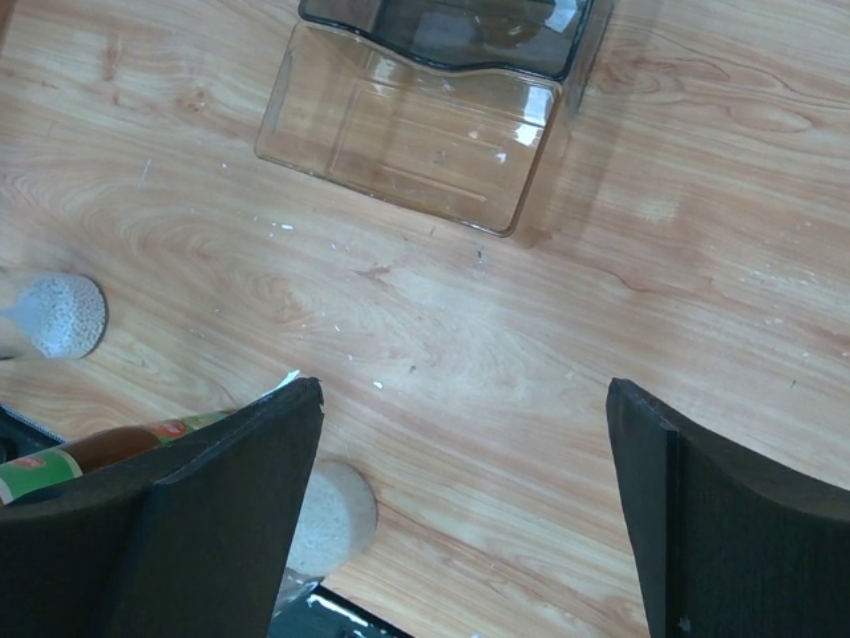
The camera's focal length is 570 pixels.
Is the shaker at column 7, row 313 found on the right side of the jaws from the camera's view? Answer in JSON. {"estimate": false}
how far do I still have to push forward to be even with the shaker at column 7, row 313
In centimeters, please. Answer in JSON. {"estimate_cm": 15.1}
